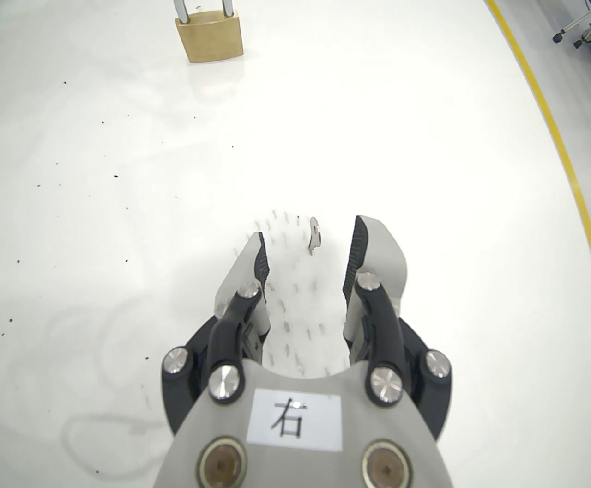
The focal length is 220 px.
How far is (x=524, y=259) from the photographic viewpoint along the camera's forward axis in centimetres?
18.6

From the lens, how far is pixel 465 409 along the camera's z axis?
0.159 meters

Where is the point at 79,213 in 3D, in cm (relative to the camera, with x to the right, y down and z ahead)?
(-15.6, -1.3, 14.5)

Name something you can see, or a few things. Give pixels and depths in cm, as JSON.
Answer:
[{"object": "steel shackle", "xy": [182, 11], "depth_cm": 13.4}, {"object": "small silver metal key", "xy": [315, 234], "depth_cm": 16.0}]

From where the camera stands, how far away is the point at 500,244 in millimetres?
184

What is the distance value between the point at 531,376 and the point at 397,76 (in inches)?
11.41

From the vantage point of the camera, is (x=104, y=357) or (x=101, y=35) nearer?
(x=104, y=357)

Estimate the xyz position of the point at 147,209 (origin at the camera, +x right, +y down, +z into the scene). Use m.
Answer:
(-0.107, -0.016, 0.151)

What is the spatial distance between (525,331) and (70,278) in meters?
0.358

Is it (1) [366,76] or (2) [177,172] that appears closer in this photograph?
(2) [177,172]

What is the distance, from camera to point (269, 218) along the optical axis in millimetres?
159

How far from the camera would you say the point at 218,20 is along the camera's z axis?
14.7 centimetres

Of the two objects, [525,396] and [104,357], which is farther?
[525,396]

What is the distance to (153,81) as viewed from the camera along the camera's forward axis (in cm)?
16.5

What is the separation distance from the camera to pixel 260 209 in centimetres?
15.9

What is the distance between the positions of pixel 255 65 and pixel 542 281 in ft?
1.034

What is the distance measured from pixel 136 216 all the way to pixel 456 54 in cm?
32.7

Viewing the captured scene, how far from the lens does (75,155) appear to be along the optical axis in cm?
15.0
